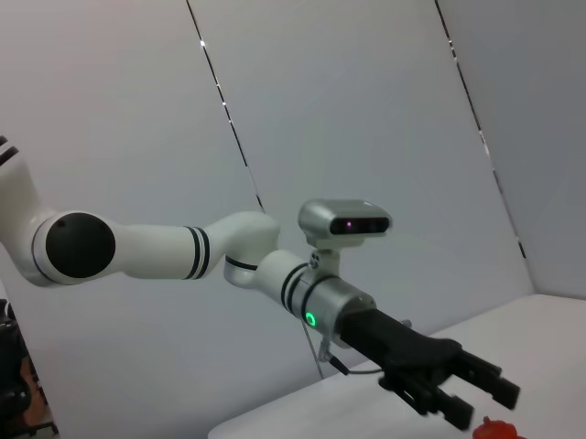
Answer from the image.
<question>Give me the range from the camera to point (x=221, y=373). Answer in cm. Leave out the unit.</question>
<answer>89.5</answer>
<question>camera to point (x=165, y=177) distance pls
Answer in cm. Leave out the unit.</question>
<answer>87.4</answer>
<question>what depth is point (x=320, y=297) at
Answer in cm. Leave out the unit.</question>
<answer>57.6</answer>
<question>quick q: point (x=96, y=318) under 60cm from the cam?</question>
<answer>No</answer>
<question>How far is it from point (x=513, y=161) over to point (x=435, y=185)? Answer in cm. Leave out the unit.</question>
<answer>12.9</answer>
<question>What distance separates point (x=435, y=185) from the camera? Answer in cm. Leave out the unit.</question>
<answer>96.3</answer>
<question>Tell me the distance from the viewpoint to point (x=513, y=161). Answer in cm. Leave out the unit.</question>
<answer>91.6</answer>
